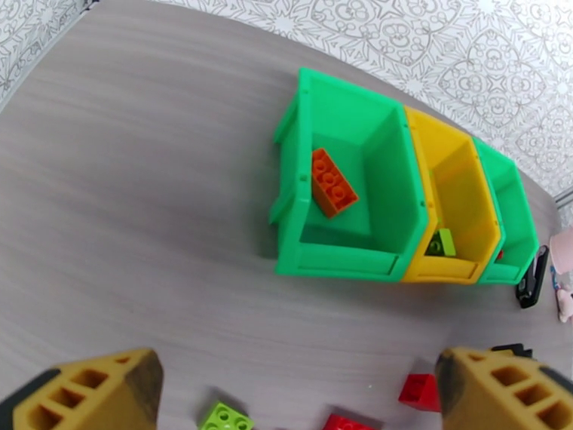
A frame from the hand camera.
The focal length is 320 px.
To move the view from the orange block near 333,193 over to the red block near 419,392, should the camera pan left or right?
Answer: Right
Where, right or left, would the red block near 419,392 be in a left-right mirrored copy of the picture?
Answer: Left
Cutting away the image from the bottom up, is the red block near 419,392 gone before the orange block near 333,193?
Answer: Yes
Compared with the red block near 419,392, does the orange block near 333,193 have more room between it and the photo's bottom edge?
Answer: Yes
